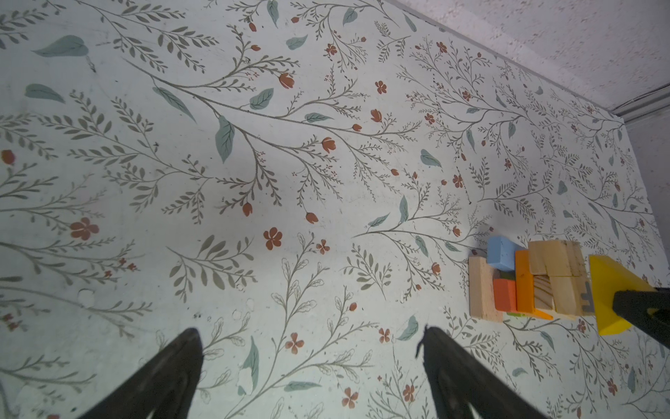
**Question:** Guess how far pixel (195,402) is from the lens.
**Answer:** 0.158 meters

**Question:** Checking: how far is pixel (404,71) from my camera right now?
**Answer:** 0.305 meters

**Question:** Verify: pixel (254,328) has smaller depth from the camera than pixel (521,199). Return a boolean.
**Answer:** true

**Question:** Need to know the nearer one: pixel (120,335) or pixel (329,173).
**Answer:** pixel (120,335)

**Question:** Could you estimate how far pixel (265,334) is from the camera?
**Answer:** 0.182 meters

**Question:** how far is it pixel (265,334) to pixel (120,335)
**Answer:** 0.094 meters

